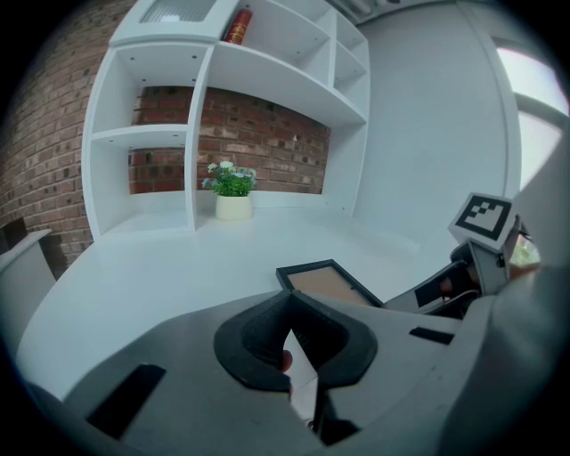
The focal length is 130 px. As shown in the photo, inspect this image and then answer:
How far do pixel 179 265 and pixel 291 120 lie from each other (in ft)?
2.62

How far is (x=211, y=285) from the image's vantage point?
0.16 meters

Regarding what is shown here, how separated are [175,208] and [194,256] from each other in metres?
0.34

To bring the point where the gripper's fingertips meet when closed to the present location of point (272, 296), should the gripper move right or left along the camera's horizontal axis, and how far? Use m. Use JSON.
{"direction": "left", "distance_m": 0.019}

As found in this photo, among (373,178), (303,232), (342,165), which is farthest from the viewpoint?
(342,165)

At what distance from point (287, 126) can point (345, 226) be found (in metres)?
0.59

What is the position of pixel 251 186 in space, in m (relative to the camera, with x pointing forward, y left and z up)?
(0.462, 0.129, 0.149)

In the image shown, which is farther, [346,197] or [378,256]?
[346,197]

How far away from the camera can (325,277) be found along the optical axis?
0.648 feet

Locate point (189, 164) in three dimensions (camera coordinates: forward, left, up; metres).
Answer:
(0.247, 0.222, 0.144)

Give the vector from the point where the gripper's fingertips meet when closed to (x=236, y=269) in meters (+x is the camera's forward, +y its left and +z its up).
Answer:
(0.094, 0.090, -0.014)

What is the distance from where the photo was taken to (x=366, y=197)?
1.971 feet

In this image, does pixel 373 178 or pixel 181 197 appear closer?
pixel 181 197

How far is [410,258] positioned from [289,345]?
415mm

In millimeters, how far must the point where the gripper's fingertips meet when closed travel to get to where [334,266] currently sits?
133

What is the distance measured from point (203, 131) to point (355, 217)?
0.82m

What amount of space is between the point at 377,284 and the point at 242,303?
232 millimetres

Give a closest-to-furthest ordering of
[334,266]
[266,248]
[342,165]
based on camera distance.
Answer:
[334,266]
[266,248]
[342,165]

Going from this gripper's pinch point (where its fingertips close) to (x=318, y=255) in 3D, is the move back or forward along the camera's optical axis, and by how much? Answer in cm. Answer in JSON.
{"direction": "forward", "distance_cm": 16.8}

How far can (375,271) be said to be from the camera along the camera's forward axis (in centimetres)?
24.3

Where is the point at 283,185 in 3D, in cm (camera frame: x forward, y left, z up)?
(73.9, 2.2, 24.0)

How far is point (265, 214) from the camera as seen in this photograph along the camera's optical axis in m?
0.52

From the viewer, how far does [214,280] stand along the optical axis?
172 mm

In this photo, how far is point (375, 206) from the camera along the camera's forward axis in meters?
0.57

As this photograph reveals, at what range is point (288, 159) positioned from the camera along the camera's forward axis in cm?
69.3

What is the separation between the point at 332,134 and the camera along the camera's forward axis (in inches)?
26.95

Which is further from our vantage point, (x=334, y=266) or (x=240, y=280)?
(x=334, y=266)
